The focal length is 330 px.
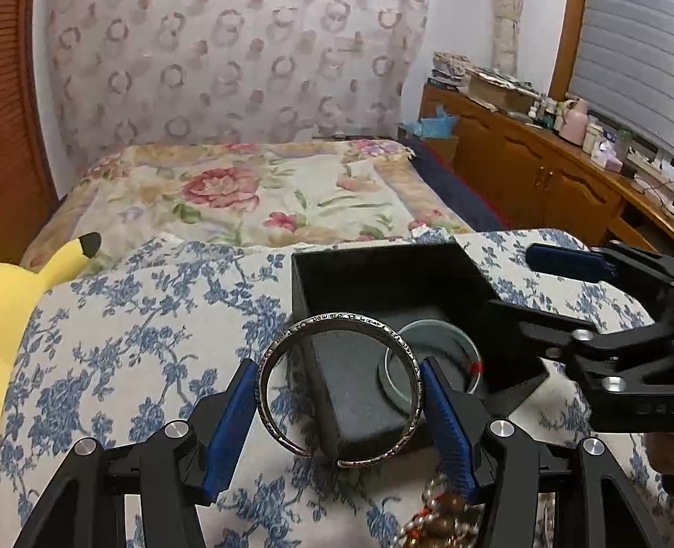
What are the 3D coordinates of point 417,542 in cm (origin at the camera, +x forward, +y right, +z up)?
(12.5, 4.1, -13.8)

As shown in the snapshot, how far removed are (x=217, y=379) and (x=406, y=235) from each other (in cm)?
72.3

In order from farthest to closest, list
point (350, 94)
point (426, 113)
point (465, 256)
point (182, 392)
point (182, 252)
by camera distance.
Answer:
point (426, 113) → point (350, 94) → point (182, 252) → point (465, 256) → point (182, 392)

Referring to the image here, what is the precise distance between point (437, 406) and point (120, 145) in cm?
217.5

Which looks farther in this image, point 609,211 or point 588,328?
point 609,211

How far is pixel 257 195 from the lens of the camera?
3.146 ft

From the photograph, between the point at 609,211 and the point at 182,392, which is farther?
the point at 609,211

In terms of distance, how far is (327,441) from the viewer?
15.4 cm

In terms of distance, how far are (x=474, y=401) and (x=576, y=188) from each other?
1.471 metres

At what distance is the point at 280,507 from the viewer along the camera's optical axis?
0.145 metres

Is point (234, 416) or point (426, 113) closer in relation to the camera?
point (234, 416)

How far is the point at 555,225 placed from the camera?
1257 millimetres

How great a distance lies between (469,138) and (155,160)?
1.610 metres

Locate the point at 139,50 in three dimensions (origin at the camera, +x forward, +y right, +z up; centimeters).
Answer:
(127.8, -109.5, 124.4)

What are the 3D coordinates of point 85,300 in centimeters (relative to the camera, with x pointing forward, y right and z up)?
(23.4, -22.5, -2.2)

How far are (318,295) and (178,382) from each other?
0.115 metres

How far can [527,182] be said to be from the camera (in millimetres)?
1362

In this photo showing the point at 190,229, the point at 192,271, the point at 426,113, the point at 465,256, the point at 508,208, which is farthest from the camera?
the point at 426,113

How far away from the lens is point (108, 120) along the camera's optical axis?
1457mm

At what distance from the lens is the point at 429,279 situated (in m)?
0.253

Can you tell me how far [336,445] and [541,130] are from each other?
179.8cm

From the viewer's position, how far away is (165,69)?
4.648 feet

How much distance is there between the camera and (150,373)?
0.642ft
